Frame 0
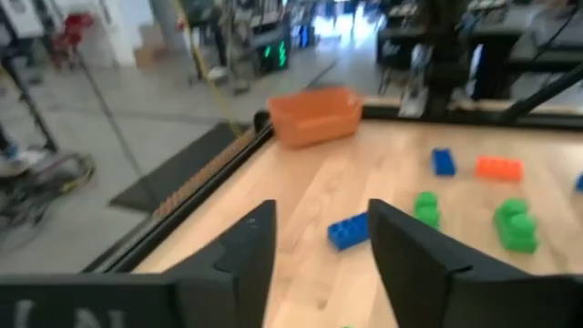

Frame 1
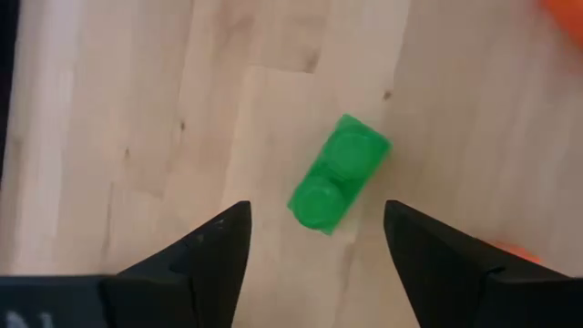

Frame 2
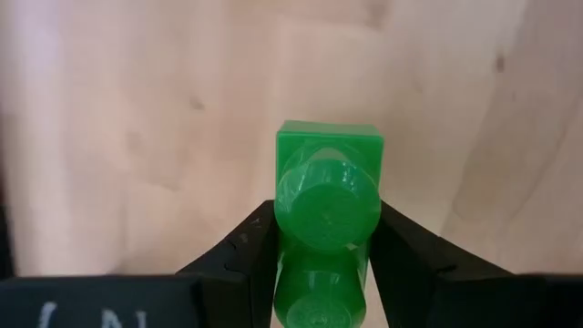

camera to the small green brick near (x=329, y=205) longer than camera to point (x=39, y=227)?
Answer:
no
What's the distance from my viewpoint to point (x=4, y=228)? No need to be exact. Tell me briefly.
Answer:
That's 9 in.
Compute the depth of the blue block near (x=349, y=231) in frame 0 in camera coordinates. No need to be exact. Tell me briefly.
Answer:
About 15 in.
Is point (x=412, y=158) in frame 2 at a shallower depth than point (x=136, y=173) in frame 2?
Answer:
yes
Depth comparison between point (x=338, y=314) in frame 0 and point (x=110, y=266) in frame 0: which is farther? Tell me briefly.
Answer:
Point (x=110, y=266) in frame 0 is further away.
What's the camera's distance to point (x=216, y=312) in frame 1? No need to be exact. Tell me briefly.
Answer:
It's 3 in away.
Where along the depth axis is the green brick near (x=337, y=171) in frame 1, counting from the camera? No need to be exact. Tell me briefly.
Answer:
It's about 6 in away.
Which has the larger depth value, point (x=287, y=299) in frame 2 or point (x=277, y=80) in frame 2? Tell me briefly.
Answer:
Point (x=277, y=80) in frame 2 is the more distant one.
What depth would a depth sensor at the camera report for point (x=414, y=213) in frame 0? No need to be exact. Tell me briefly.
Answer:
I'd say 16 in.
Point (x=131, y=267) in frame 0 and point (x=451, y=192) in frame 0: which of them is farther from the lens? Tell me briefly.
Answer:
I think point (x=451, y=192) in frame 0.
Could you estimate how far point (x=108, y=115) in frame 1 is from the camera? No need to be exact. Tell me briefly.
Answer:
Somewhere near 9 in.
